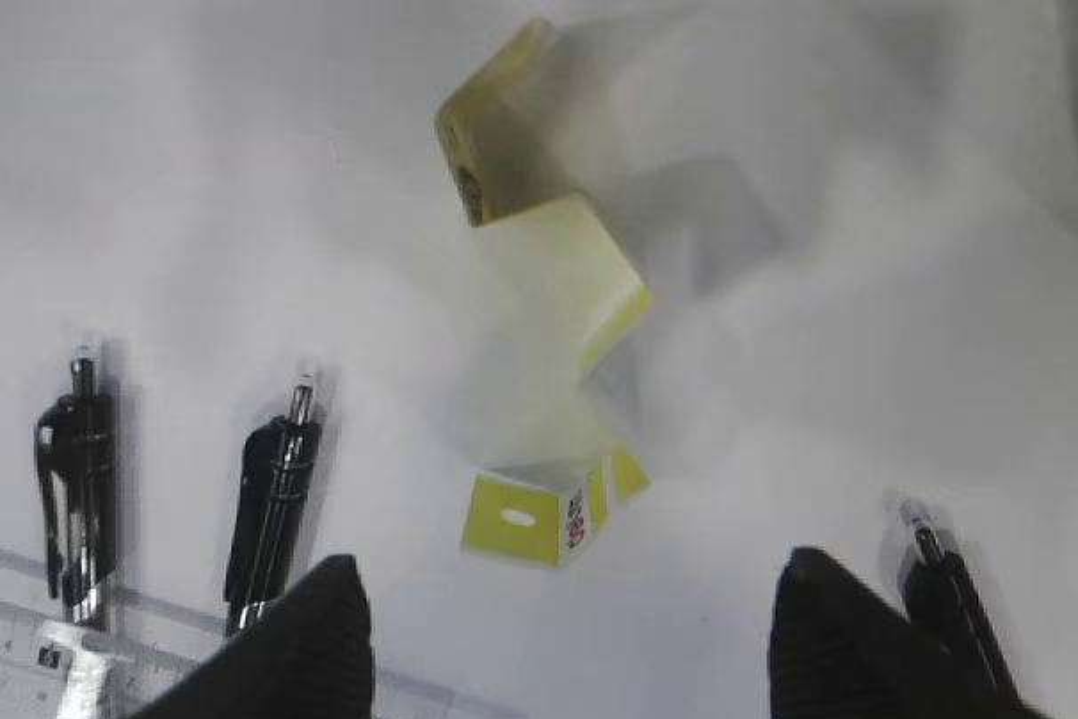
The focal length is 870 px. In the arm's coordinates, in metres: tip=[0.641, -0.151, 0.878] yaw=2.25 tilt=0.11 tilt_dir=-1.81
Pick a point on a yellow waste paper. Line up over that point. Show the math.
Yellow waste paper: pixel (543, 356)
Where the gripper would land: (581, 382)
Error right in the picture ~ -0.008 m
Error up in the picture ~ 0.006 m
Picture right, in the arm's axes = (cos(yaw), sin(yaw)) = (cos(2.25), sin(2.25)) = (-0.628, 0.778)
Picture up, in the arm's axes = (-sin(yaw), cos(yaw)) = (-0.778, -0.628)
Move = error right * picture right + error up * picture up = -0.008 * (-0.628, 0.778) + 0.006 * (-0.778, -0.628) = (0.000, -0.010) m
Target = tip + move = (0.641, -0.151) + (0.000, -0.010) = (0.641, -0.161) m
Length of the move = sqrt(0.000**2 + (-0.010)**2) = 0.010 m
Lined up before the move (within 0.02 m)? 0.010 < 0.02, so yes
